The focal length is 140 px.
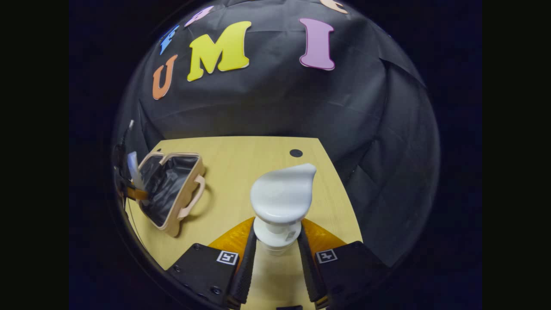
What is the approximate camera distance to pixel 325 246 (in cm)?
8.3

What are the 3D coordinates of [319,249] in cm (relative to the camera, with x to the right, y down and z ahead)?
(3.1, 6.5, 8.0)

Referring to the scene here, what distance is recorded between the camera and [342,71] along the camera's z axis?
44.4cm

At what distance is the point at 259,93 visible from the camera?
1.764 feet

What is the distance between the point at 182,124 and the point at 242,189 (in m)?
0.56

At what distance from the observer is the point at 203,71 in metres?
0.44

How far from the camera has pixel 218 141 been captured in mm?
644

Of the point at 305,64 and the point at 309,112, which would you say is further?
the point at 309,112

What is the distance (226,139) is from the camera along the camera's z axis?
655 millimetres

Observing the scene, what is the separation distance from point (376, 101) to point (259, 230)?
0.83m

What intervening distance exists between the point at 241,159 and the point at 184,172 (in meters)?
0.23

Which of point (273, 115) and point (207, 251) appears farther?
point (273, 115)

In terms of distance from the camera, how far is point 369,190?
31.68 inches

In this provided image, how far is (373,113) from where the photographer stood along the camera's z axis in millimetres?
589

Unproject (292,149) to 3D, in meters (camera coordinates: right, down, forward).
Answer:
(0.076, -0.091, 0.606)

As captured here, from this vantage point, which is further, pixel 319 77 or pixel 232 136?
pixel 232 136

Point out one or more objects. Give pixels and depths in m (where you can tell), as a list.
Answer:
- white pump bottle [282,198]: 0.087 m
- tube [132,170]
- suitcase [190,202]
- wooden table [241,172]: 0.482 m

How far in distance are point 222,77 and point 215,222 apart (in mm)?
637
